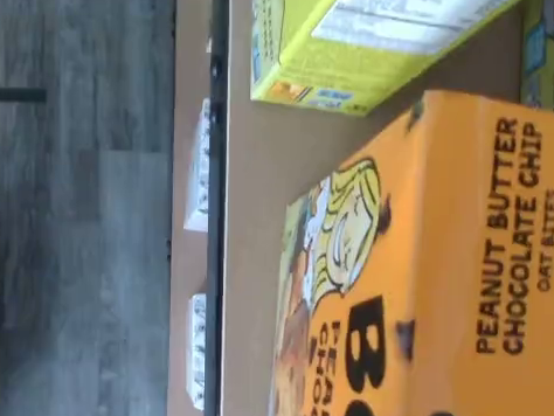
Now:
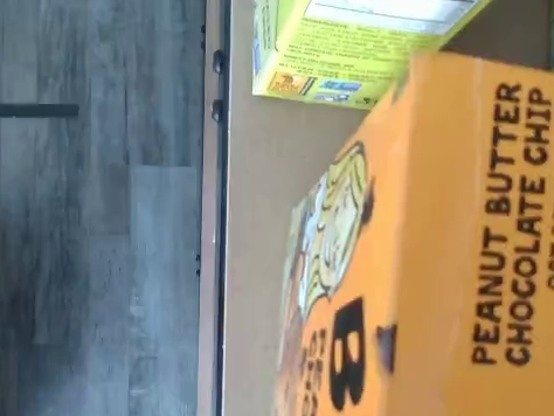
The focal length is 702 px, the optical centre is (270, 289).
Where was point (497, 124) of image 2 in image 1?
[497, 153]
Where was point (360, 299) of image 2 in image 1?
[379, 298]
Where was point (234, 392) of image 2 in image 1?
[234, 376]
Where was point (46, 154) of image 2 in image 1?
[14, 139]
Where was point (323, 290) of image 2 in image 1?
[333, 286]
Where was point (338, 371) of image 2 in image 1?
[355, 358]
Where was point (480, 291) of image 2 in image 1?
[483, 293]
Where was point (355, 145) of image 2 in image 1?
[365, 160]
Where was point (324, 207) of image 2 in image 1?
[329, 211]
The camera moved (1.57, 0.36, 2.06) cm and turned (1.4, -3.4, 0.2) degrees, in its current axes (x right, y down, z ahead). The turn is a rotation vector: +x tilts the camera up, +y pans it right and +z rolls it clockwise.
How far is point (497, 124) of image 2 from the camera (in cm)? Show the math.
Match in image 1: (497, 153)
Lens distortion: small
Corrected for the turn = (497, 153) rotated by (-1.4, 3.4, -0.2) degrees = (542, 167)
Parallax in x = 542 − 497 = 45 px
Pixels from centre = 542 − 270 = 272 px
Depth = (focal length × move right − pixels from centre × move ahead) ÷ parallax = (702 × 1.57 − 272 × 2.06) ÷ 45 = (1102.14 − 560.32) ÷ 45 = 541.82 ÷ 45 = 12.0 cm
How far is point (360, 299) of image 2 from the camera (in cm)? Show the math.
Match in image 1: (379, 298)
Lens distortion: small
Corrected for the turn = (379, 298) rotated by (-1.4, 3.4, -0.2) degrees = (422, 315)
Parallax in x = 422 − 360 = 62 px
Pixels from centre = 422 − 270 = 152 px
Depth = (focal length × move right − pixels from centre × move ahead) ÷ parallax = (702 × 1.57 − 152 × 2.06) ÷ 62 = (1102.14 − 313.12) ÷ 62 = 789.02 ÷ 62 = 12.7 cm
